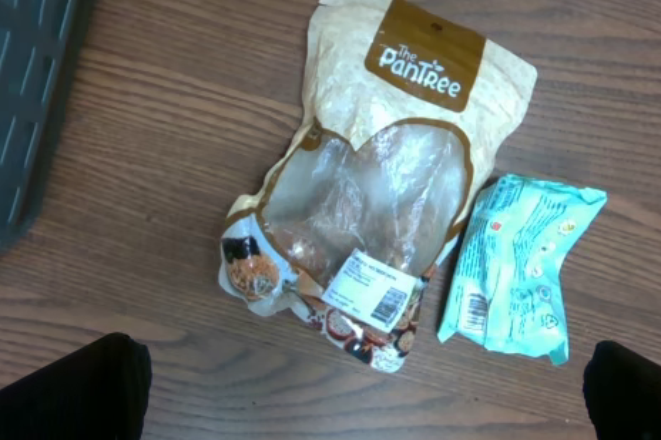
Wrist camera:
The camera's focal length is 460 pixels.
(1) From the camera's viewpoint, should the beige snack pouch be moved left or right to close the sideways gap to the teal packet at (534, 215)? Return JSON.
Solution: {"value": "right"}
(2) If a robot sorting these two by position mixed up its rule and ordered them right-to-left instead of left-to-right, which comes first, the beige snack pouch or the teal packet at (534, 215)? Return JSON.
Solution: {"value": "the teal packet"}
